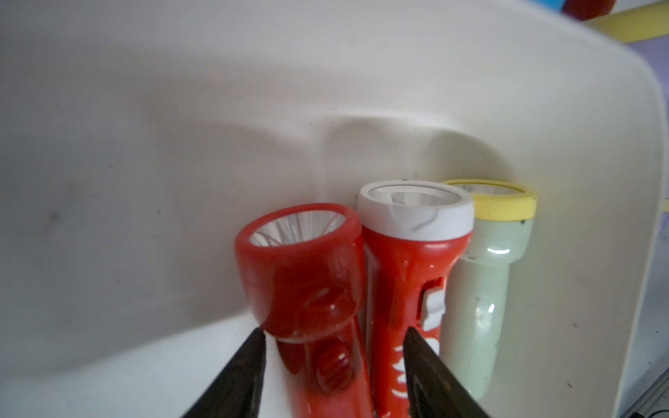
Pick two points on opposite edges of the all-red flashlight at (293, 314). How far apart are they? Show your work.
Actual size ≈ 3.4 cm
Edge pixels: (256, 318), (359, 309)
Size in pixels = √((359 − 256)² + (318 − 309)²) = 103 px
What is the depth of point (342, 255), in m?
0.075
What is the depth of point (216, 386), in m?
0.066
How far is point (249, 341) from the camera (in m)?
0.085
